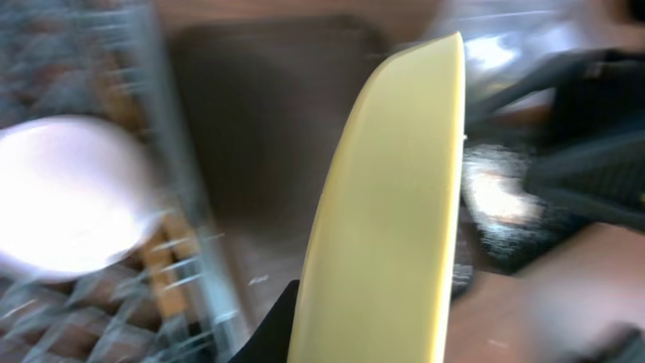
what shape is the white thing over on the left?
it looks rounded, like a smooth oval.
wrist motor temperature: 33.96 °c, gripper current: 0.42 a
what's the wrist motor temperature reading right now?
33.96 °c
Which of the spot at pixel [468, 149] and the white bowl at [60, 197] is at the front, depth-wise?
The white bowl at [60, 197].
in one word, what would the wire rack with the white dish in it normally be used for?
drying
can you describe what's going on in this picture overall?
a smooth, curved yellow object fills much of the middle, with black gripper-like parts near it. behind it there's a blurry brown surface with a dark rectangular thing on it, and a wire rack with something white in it is on the left. most of the background is out of focus.
